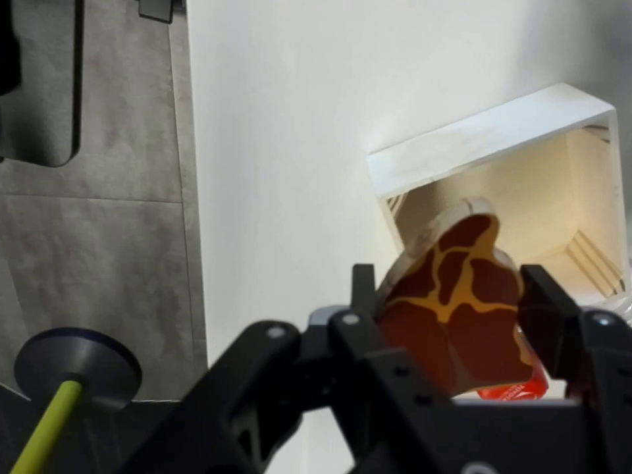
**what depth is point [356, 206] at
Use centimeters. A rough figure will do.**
Depth: 33 cm.

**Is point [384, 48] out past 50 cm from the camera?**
Nope

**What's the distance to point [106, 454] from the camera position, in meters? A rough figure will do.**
It's roughly 1.82 m from the lens.

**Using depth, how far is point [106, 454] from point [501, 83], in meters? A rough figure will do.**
Somewhere around 1.97 m.

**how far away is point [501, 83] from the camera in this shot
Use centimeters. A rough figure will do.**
The camera is 29 cm from point [501, 83].

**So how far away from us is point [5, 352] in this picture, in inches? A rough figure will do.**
Its depth is about 61 in.

